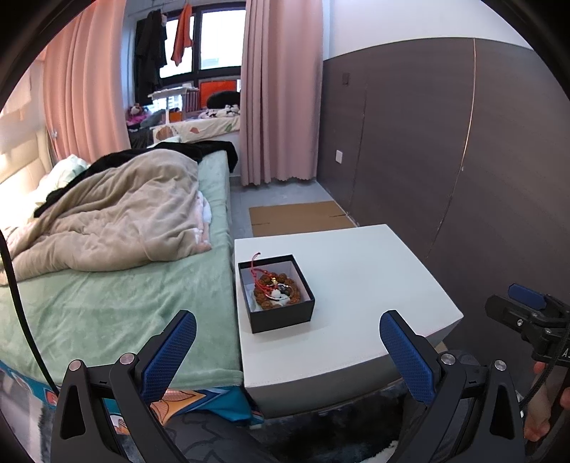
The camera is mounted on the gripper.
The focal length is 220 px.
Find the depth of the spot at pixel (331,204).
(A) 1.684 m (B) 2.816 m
(A)
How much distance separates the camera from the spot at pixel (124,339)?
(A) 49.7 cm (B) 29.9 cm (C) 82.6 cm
(B)
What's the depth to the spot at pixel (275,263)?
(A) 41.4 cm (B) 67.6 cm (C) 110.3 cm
(A)
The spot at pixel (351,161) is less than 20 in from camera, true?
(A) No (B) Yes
(A)
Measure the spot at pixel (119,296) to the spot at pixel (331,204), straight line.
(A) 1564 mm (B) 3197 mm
(A)
